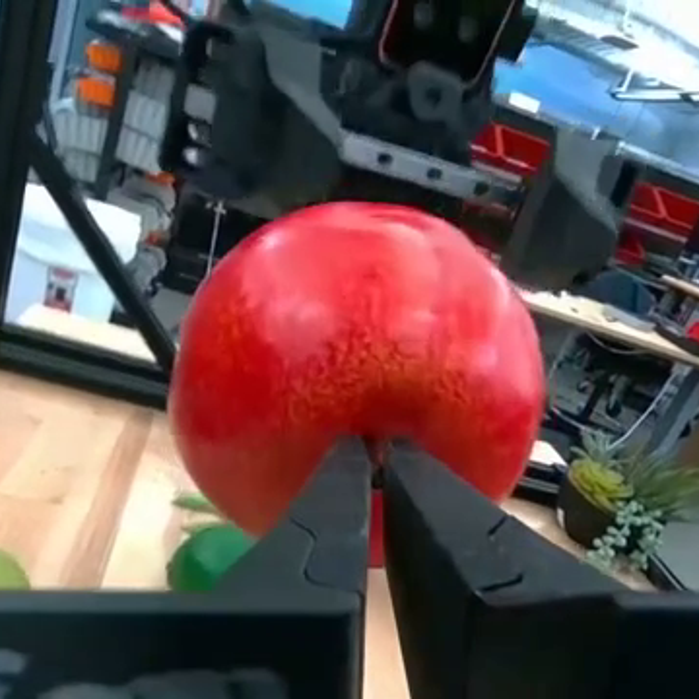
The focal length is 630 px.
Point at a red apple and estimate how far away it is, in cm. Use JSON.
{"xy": [358, 332], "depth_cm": 11.0}
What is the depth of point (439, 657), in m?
0.069
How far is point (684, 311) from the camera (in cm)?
341.7
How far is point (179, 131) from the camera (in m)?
0.230
